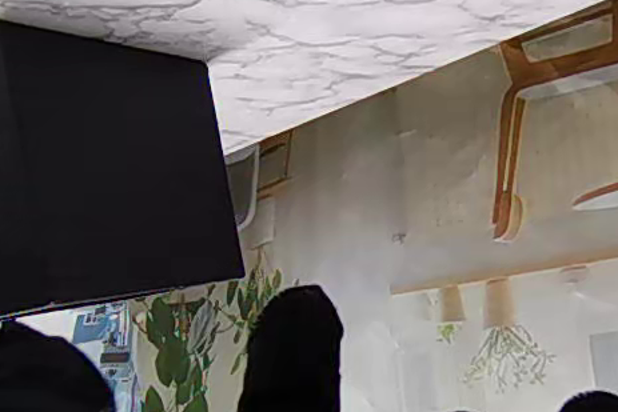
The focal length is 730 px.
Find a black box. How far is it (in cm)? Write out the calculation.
Position in the image: (48, 126)
Opposite edges: (26, 27), (78, 304)
Apparent size = √((78 − 26)² + (304 − 27)²) = 282 px
Physical size ≈ 14.7 cm
Distance from the camera = focal length × physical size ÷ apparent size = 730 × 14.7 ÷ 282 = 38.1 cm
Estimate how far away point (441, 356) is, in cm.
78.3
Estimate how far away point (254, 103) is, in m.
0.607
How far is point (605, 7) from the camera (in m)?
0.678
